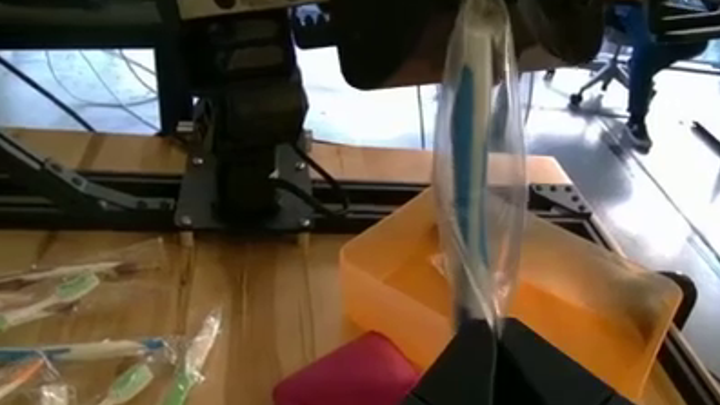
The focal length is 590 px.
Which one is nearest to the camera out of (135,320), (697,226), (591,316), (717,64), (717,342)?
(135,320)

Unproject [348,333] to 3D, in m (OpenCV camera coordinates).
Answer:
(-0.009, 0.110, 0.495)

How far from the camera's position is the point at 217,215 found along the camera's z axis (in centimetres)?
58.0

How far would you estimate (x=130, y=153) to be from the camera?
0.690 meters

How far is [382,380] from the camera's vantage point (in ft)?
1.372

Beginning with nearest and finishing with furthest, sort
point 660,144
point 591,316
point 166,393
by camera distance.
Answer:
point 166,393 < point 591,316 < point 660,144

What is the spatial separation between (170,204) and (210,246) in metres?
0.056

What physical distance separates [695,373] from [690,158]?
9.535ft

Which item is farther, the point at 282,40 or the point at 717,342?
the point at 717,342

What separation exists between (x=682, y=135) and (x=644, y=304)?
319.4 centimetres

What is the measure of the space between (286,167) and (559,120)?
111.52 inches

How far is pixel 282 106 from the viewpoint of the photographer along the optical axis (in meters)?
0.524

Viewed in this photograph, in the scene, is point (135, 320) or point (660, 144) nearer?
point (135, 320)

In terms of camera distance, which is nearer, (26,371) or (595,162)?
(26,371)

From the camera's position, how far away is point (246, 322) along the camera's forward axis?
0.495 metres

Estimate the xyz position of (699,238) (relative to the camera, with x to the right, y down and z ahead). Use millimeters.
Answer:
(1420, 149, 2284)

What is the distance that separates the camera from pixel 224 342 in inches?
18.66

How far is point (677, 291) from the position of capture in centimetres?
48.3

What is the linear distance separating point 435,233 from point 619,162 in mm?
2530

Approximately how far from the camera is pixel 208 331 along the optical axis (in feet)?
1.558

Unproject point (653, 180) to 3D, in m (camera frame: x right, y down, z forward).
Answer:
(1.428, -0.110, 2.701)

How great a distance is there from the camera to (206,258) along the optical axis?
0.556m

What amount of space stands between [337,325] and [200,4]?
0.350m
